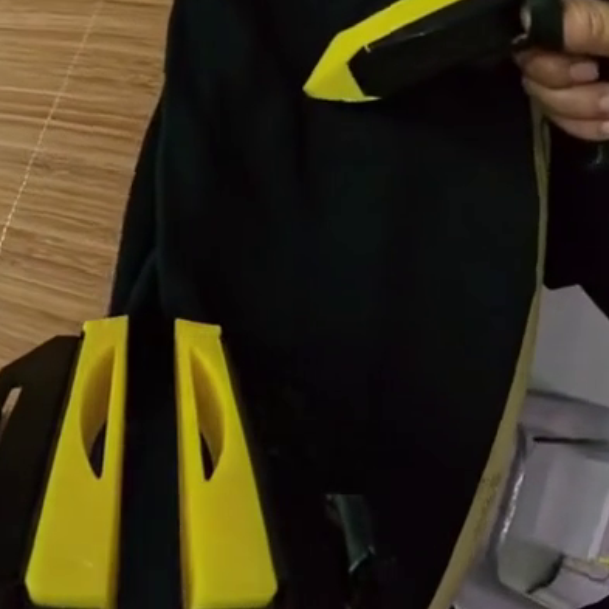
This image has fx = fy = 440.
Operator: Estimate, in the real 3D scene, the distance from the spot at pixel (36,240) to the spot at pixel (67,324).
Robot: 47 mm.
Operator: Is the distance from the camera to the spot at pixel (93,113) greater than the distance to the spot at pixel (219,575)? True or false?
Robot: True.
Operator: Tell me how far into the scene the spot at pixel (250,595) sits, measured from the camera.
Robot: 60 mm.
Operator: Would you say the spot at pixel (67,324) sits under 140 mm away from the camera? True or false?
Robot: False.
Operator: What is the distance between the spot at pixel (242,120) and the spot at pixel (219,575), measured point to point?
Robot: 204 mm.
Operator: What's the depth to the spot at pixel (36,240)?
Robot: 188 mm.
